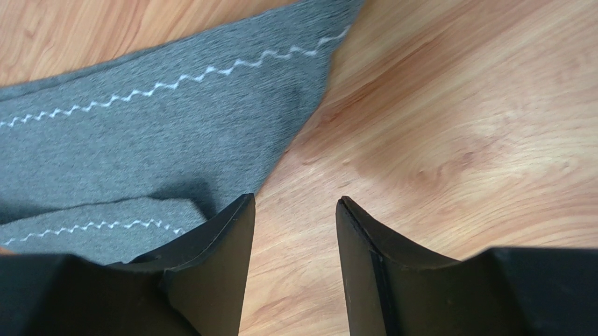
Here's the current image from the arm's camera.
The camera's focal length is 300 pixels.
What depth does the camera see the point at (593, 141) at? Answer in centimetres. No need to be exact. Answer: Close to 12 cm.
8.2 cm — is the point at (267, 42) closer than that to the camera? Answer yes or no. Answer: No
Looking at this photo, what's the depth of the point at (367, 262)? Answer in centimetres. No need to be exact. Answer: Somewhere near 8 cm.
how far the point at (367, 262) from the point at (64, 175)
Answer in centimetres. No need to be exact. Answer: roughly 31 cm
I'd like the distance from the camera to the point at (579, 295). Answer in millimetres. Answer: 31 mm.
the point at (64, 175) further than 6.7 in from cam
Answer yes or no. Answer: Yes
